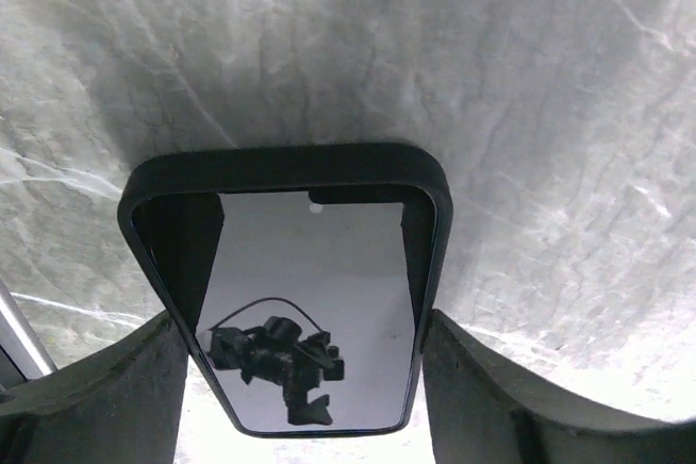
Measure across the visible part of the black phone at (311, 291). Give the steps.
Real size ≈ 6.9 cm
Edge pixels: (161, 299), (437, 286)
Apparent size = √((437 - 161)² + (299 - 286)²) = 276 px
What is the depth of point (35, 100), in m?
0.087
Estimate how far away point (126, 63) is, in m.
0.082
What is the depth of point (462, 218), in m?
0.115
